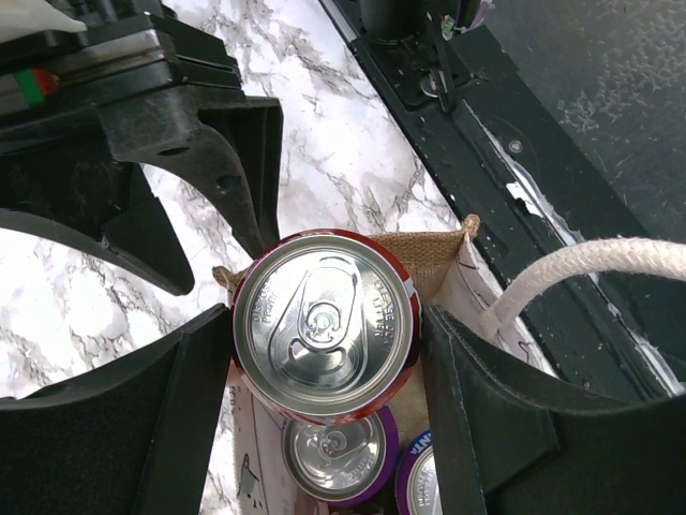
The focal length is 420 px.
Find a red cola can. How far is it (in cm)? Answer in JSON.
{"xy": [327, 308], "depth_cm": 12.6}
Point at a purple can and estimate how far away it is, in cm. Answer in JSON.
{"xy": [341, 464], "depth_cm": 21.2}
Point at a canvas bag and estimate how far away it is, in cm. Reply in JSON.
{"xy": [448, 273], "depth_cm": 23.5}
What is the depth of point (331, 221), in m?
0.379
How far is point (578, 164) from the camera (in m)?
0.366
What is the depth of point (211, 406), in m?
0.120
